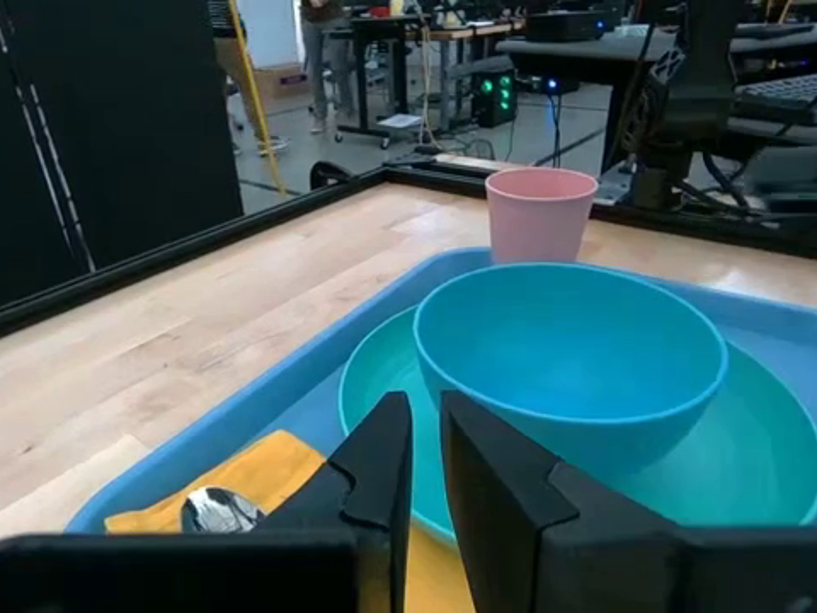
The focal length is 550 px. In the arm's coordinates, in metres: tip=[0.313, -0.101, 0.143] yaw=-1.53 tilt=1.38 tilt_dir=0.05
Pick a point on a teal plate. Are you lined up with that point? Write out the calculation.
Teal plate: at (742, 475)
Where the gripper would land, going straight down: below the picture
Gap right in the picture: about 0.184 m
Gap up in the picture: about 0.119 m
Picture right, in the arm's axes = (cos(yaw), sin(yaw)) = (cos(-1.53), sin(-1.53)) = (0.041, -0.999)
Picture up, in the arm's axes = (-sin(yaw), cos(yaw)) = (0.999, 0.041)
Move = gap right * picture right + gap up * picture up = 0.184 * (0.041, -0.999) + 0.119 * (0.999, 0.041) = (0.126, -0.179) m
Target = tip + move = (0.313, -0.101) + (0.126, -0.179) = (0.439, -0.280) m
Length of the move = sqrt(0.126^2 + (-0.179)^2) = 0.219 m
Lined up (within 0.02 m)? 0.219 >= 0.02, so no
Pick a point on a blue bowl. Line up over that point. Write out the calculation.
Blue bowl: at (569, 343)
Where the gripper would land, going straight down: below the picture
Gap right in the picture: about 0.113 m
Gap up in the picture: about 0.203 m
Picture right, in the arm's axes = (cos(yaw), sin(yaw)) = (cos(-1.53), sin(-1.53)) = (0.041, -0.999)
Picture up, in the arm's axes = (-sin(yaw), cos(yaw)) = (0.999, 0.041)
Move = gap right * picture right + gap up * picture up = 0.113 * (0.041, -0.999) + 0.203 * (0.999, 0.041) = (0.207, -0.105) m
Target = tip + move = (0.313, -0.101) + (0.207, -0.105) = (0.520, -0.206) m
Length of the move = sqrt(0.207^2 + (-0.105)^2) = 0.232 m
Lined up already (within 0.02 m)? 0.232 >= 0.02, so no
